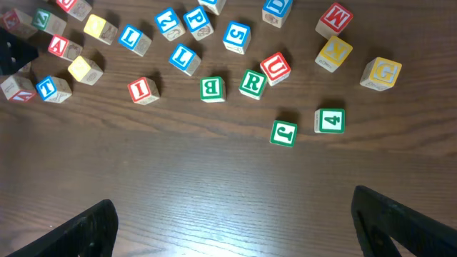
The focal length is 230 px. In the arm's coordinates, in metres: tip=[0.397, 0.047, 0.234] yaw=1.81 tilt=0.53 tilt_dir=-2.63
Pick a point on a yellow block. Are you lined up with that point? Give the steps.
Yellow block: pixel (337, 49)
Spot straight below the gripper: (253, 165)
Error right in the picture ≈ 0.108 m
Error up in the picture ≈ 0.149 m
Picture right, in the arm's axes = (cos(yaw), sin(yaw)) = (cos(1.81), sin(1.81)) = (-0.237, 0.972)
Picture up, in the arm's axes = (-sin(yaw), cos(yaw)) = (-0.972, -0.237)
Move = error right × picture right + error up × picture up = 0.108 × (-0.237, 0.972) + 0.149 × (-0.972, -0.237) = (-0.170, 0.070) m
Goal = tip + move = (0.397, 0.047) + (-0.170, 0.070) = (0.227, 0.117) m
Distance to move = √((-0.170)² + 0.070²) = 0.184 m
Lined up (within 0.02 m)? 0.184 ≥ 0.02, so no
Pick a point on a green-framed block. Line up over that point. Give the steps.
Green-framed block: pixel (284, 129)
Spot straight below the gripper: (253, 165)
Error right in the picture ≈ 0.042 m
Error up in the picture ≈ 0.049 m
Picture right, in the arm's axes = (cos(yaw), sin(yaw)) = (cos(1.81), sin(1.81)) = (-0.237, 0.972)
Picture up, in the arm's axes = (-sin(yaw), cos(yaw)) = (-0.972, -0.237)
Move = error right × picture right + error up × picture up = 0.042 × (-0.237, 0.972) + 0.049 × (-0.972, -0.237) = (-0.058, 0.029) m
Goal = tip + move = (0.397, 0.047) + (-0.058, 0.029) = (0.339, 0.076) m
Distance to move = √((-0.058)² + 0.029²) = 0.065 m
Lined up to begin with (within 0.02 m)? 0.065 ≥ 0.02, so no
